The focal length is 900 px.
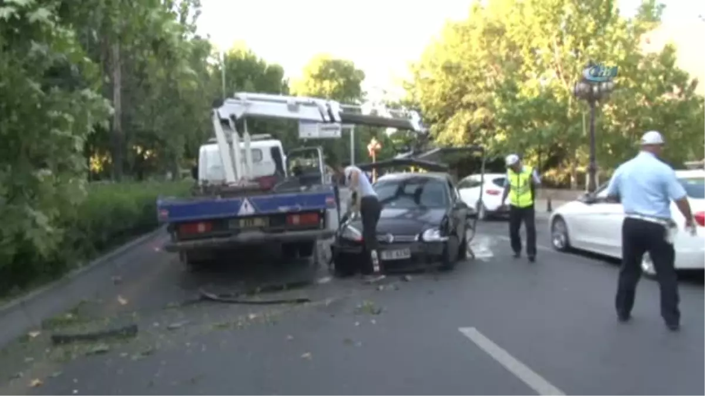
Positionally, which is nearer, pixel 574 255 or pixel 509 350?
pixel 509 350

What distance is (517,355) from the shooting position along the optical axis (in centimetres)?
747

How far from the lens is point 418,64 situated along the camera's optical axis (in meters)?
43.0

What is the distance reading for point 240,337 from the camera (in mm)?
8688

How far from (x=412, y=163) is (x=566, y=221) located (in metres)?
2.93

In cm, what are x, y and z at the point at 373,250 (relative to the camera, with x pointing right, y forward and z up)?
(29, 1233, -73)

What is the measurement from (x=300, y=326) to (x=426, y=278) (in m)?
3.71

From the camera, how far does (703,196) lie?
11508mm

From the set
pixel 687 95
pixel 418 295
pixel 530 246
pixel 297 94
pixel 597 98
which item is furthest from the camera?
pixel 297 94

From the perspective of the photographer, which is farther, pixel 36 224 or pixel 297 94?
pixel 297 94

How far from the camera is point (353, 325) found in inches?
359

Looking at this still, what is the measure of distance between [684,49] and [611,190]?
144 ft

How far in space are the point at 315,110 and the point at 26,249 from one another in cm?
625

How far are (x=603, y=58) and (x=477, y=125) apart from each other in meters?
10.6

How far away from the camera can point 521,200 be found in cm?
1425

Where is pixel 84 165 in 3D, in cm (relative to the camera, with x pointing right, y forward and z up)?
(-301, 1010, 37)

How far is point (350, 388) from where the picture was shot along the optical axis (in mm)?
6566

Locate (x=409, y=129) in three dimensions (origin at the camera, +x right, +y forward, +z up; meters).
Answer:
(1.14, 18.02, 1.38)

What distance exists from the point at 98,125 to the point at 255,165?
7.49 metres

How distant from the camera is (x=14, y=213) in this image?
30.0ft

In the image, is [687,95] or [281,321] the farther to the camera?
[687,95]

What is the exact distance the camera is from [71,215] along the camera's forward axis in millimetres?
10438

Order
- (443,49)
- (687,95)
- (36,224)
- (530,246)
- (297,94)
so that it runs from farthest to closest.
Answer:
(297,94), (443,49), (687,95), (530,246), (36,224)
